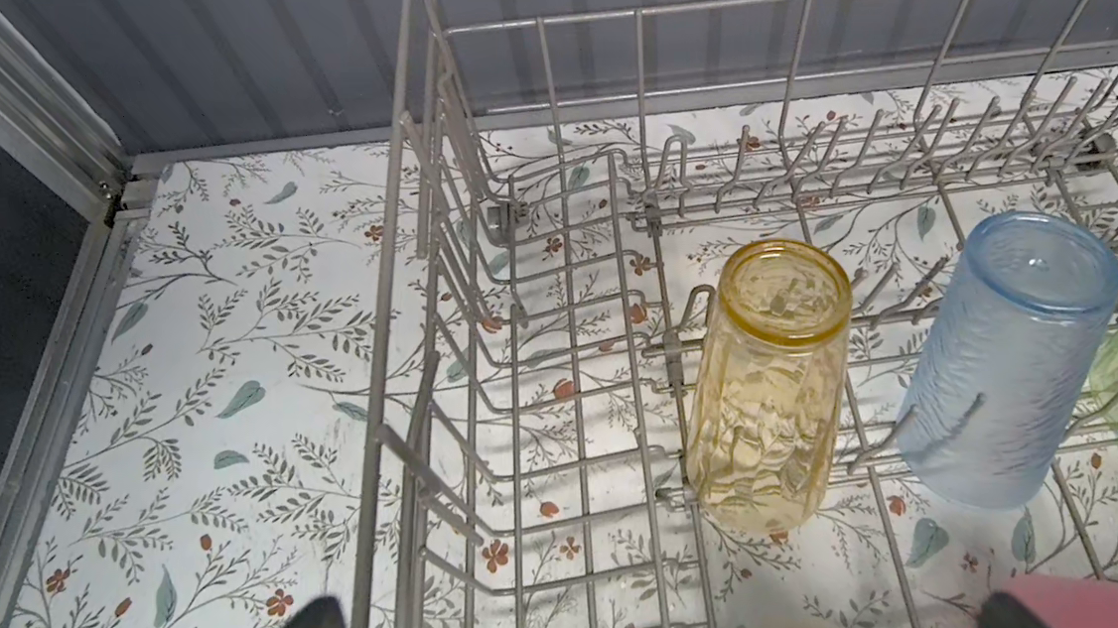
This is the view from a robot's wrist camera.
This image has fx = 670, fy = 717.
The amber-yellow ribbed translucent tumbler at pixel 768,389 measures 7.0 cm across.
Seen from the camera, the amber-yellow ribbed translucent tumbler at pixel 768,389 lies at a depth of 30.1 cm.
